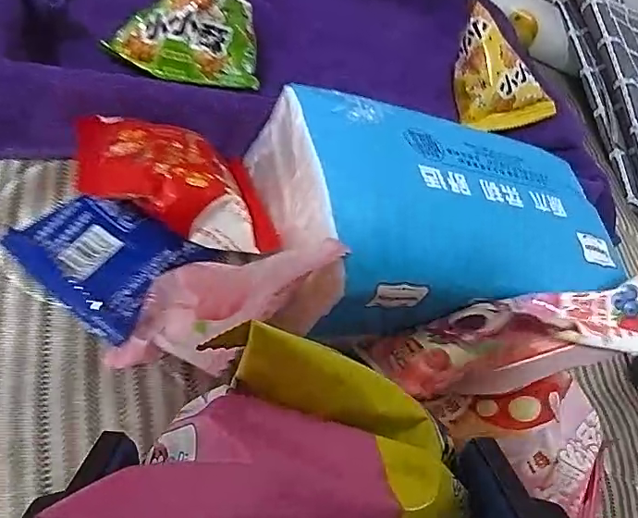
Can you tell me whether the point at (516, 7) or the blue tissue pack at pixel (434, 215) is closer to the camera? the blue tissue pack at pixel (434, 215)
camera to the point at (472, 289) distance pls ~176mm
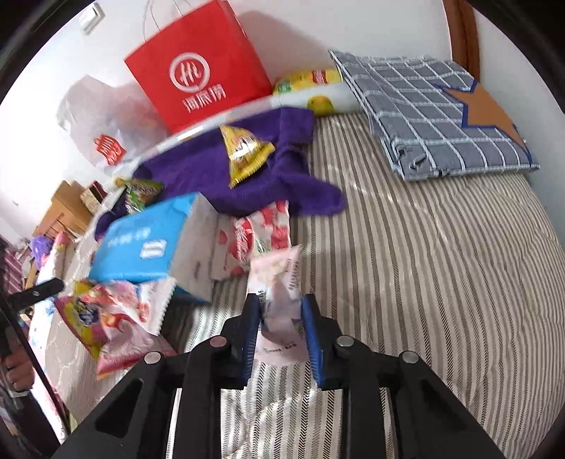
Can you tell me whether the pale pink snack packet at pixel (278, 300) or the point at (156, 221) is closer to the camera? the pale pink snack packet at pixel (278, 300)
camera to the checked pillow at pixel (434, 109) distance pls ~187mm
